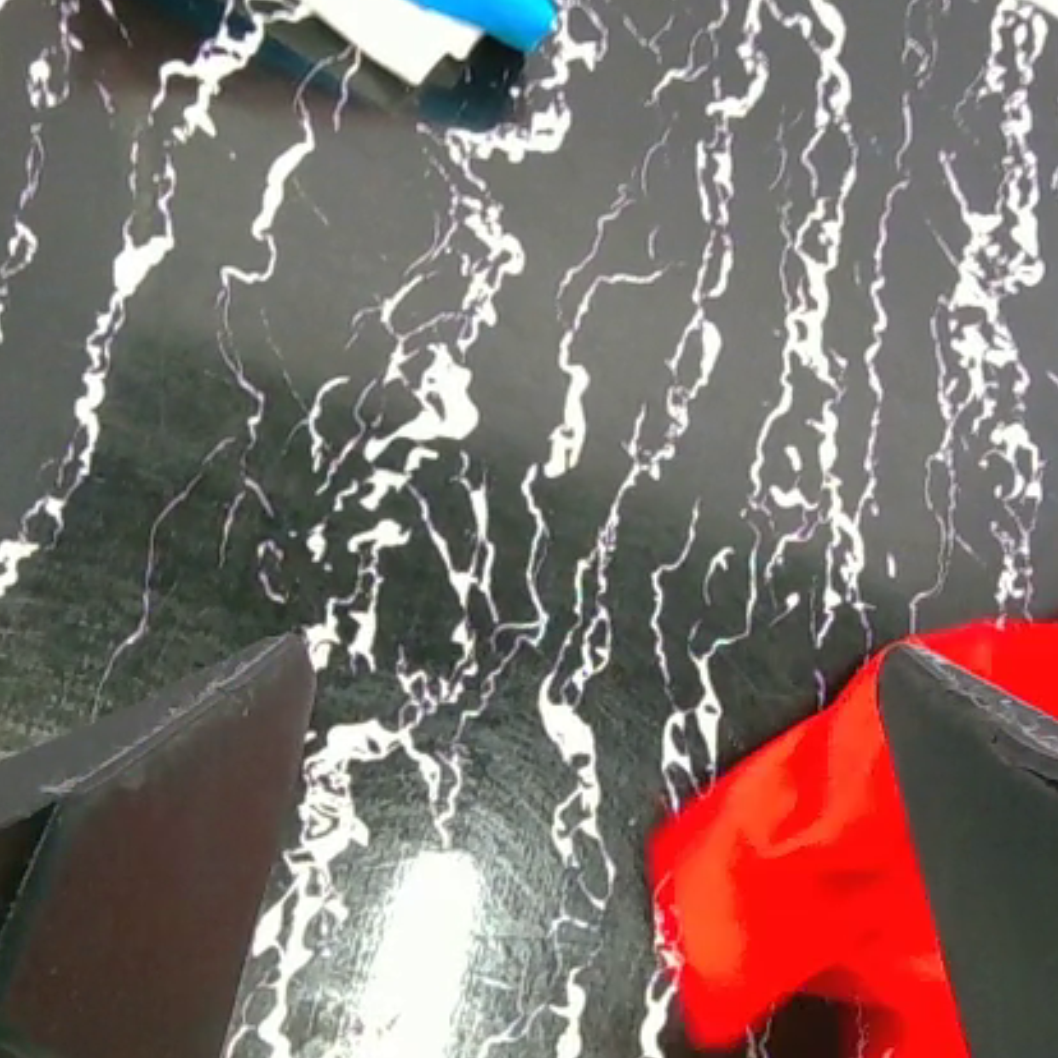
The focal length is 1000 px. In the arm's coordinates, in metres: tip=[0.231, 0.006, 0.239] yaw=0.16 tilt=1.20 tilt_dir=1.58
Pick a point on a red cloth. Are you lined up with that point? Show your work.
Red cloth: pixel (788, 852)
Spot straight below the gripper: (354, 772)
Offset right in the picture ≈ 0.159 m
Offset up in the picture ≈ -0.025 m
Picture right, in the arm's axes = (cos(yaw), sin(yaw)) = (cos(0.16), sin(0.16)) = (0.987, 0.159)
Picture up, in the arm's axes = (-sin(yaw), cos(yaw)) = (-0.159, 0.987)
Move = offset right × picture right + offset up × picture up = 0.159 × (0.987, 0.159) + (-0.025) × (-0.159, 0.987) = (0.161, 0.001) m
Target = tip + move = (0.231, 0.006) + (0.161, 0.001) = (0.392, 0.007) m
Length of the move = √(0.161² + 0.001²) = 0.161 m
Lined up (within 0.02 m)? 0.161 ≥ 0.02, so no
